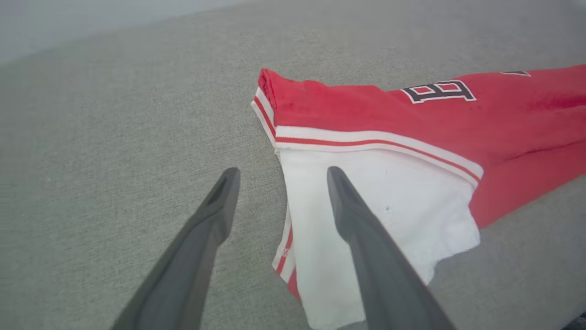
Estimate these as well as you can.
Q: From the camera's point of view, which is nearer: pixel <112, 110> or pixel <493, 274>?
A: pixel <493, 274>
Q: Is pixel <438, 52> more than 20 inches from where the picture was taken? (yes/no)
A: No
Q: Camera distance of pixel <202, 277>? Answer in inches.
A: 2.7
